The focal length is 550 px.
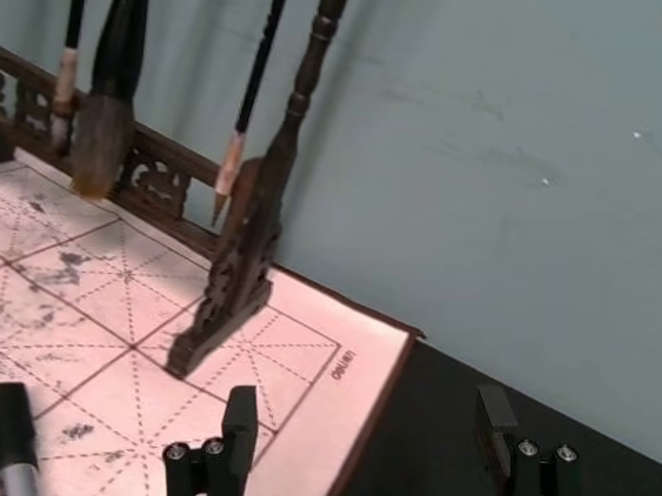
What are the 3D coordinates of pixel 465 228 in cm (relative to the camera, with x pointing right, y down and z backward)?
(10.1, -1.5, -40.4)

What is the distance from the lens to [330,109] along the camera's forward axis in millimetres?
408

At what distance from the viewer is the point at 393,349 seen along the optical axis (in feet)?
1.337

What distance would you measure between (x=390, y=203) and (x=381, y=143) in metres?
0.046

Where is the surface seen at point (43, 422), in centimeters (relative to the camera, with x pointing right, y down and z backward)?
(-14.0, 8.5, -26.8)

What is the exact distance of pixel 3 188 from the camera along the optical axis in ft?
1.369

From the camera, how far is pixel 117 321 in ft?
1.117

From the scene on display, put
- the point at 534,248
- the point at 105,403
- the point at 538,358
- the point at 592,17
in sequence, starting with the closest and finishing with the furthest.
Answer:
the point at 105,403, the point at 592,17, the point at 534,248, the point at 538,358

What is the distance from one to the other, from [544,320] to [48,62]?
46.9cm

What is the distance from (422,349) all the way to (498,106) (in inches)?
7.37

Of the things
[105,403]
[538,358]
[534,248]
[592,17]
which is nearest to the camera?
[105,403]

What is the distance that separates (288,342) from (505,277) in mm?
168

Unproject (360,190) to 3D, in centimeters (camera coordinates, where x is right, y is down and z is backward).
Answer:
(2.3, -4.5, -42.2)

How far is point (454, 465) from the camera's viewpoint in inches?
12.90

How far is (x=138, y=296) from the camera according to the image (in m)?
0.366

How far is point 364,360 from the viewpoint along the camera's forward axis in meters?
0.387

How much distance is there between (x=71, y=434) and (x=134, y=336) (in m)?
0.076

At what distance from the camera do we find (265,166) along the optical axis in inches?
11.88

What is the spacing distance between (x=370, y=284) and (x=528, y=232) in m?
0.130

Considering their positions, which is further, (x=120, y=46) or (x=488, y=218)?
(x=488, y=218)

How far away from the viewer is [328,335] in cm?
39.9

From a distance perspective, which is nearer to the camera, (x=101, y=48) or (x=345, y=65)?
(x=101, y=48)
